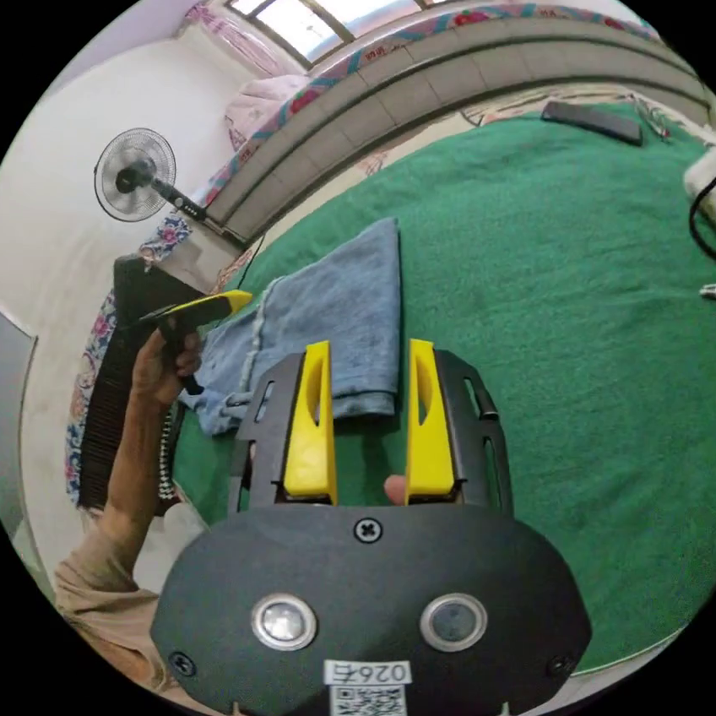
(1) Estimate the distance between the camera and the spot at pixel column 386, row 144.
Solution: 97.0 centimeters
(2) So is the spot at pixel column 569, row 273 further from the camera than 11 centimeters, would you say? Reply YES or NO.
Solution: YES
(3) Length of the straight line joining the spot at pixel column 195, row 259 and the spot at pixel column 353, row 158?
Solution: 140.8 centimeters
